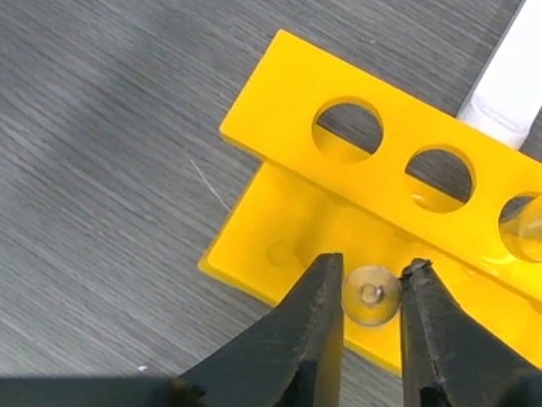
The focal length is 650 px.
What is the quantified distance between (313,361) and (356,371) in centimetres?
19.1

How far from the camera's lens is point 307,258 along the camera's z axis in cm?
26.7

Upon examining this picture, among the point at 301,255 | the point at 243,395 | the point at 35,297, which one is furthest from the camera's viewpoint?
the point at 35,297

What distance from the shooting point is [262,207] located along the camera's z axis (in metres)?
0.273

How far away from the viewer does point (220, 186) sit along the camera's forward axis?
0.292 meters

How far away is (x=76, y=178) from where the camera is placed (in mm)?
299

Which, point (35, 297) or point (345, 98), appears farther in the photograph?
point (35, 297)

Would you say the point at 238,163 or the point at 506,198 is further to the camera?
the point at 238,163

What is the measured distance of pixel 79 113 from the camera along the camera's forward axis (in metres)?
0.305

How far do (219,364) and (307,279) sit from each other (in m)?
0.043

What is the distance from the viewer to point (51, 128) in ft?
0.998

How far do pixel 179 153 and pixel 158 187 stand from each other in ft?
0.058

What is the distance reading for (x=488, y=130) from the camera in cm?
25.1

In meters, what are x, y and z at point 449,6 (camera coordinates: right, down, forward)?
(0.085, -0.094, 0.299)

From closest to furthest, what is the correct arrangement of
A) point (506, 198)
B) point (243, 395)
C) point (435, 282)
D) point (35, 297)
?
1. point (243, 395)
2. point (435, 282)
3. point (506, 198)
4. point (35, 297)

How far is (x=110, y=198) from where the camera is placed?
29.5cm

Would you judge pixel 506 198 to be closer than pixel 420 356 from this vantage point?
No

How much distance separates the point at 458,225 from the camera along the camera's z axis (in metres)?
0.189

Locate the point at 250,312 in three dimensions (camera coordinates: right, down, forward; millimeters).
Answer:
(-7, 46, 279)

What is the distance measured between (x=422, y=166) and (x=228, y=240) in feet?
0.292

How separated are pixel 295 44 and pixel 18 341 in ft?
0.565

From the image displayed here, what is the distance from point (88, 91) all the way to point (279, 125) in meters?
0.137

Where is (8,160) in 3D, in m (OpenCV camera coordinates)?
(-0.111, -0.019, 0.303)
